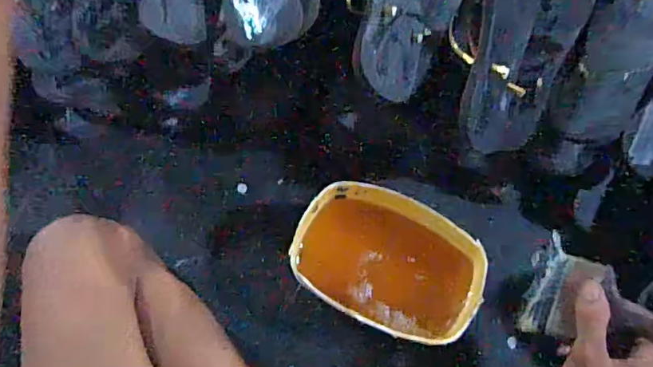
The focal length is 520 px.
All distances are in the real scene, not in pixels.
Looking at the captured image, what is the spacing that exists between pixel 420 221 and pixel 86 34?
0.387 meters

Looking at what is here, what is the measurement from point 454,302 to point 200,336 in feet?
0.870

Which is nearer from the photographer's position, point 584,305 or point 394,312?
point 584,305

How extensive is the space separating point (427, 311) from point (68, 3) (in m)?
0.474

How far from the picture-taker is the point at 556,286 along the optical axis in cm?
46.1

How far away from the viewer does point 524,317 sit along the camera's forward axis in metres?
0.474

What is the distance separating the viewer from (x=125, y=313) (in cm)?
50.6

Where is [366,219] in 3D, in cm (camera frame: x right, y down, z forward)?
(4.2, 3.9, 56.1)

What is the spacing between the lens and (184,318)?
535 millimetres

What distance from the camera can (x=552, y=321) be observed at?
0.459 m

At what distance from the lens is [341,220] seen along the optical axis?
0.557 metres

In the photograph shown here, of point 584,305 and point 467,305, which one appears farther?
point 467,305

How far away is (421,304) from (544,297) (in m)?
0.130

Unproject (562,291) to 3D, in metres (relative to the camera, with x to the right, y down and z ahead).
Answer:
(0.206, 0.095, 0.457)

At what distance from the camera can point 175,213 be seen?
560mm

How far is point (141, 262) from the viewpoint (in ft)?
1.740

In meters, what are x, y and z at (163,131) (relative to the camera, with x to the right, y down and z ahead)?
(-0.174, -0.056, 0.562)

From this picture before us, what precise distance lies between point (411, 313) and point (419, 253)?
0.064m

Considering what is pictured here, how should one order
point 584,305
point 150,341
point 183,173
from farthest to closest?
1. point 183,173
2. point 150,341
3. point 584,305

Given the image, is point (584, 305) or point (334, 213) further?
point (334, 213)

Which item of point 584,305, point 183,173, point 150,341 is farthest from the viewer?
point 183,173

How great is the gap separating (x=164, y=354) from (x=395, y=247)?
0.842 ft

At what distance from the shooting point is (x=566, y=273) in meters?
0.457
